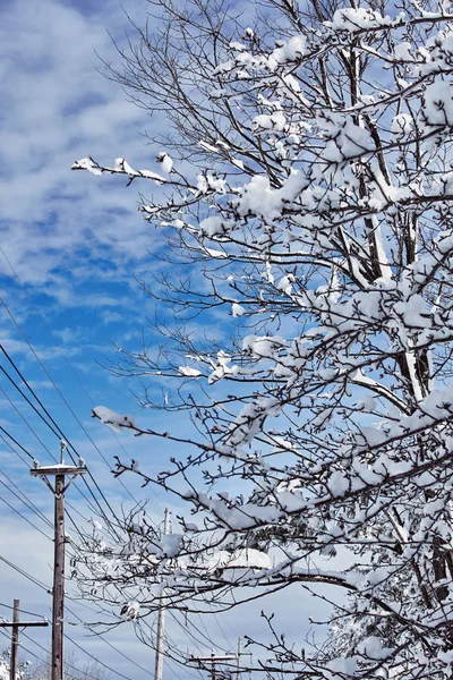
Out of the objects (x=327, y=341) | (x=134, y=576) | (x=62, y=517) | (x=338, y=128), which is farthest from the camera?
(x=62, y=517)

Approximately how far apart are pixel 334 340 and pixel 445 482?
2.75ft

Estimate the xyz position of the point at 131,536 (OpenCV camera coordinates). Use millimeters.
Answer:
(-491, 1020, 3621)

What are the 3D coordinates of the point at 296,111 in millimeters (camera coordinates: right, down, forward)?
(487, -1596, 4879)

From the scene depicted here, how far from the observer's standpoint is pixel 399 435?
9.71 ft

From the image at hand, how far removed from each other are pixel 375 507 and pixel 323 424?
69 centimetres

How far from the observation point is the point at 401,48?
3525mm

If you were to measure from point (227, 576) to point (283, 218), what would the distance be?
6.93 ft

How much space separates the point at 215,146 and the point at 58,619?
10.8 metres

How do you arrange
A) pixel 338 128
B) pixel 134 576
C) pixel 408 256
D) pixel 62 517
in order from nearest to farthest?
pixel 338 128 → pixel 134 576 → pixel 408 256 → pixel 62 517

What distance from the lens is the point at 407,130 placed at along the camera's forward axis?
4.12 metres

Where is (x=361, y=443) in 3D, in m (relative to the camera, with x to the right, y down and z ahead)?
(0.61, 0.47, 3.13)

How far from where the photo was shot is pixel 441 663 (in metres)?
3.49

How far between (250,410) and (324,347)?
0.52 m

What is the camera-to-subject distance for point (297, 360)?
10.7 ft

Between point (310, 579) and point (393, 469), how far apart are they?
216cm

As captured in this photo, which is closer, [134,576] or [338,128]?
[338,128]

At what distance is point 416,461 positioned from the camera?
3078 mm

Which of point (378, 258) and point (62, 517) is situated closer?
point (378, 258)

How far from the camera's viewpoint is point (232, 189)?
4.91m

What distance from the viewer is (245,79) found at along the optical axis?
3.92 meters

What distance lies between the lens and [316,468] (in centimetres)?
343

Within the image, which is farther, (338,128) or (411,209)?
(411,209)
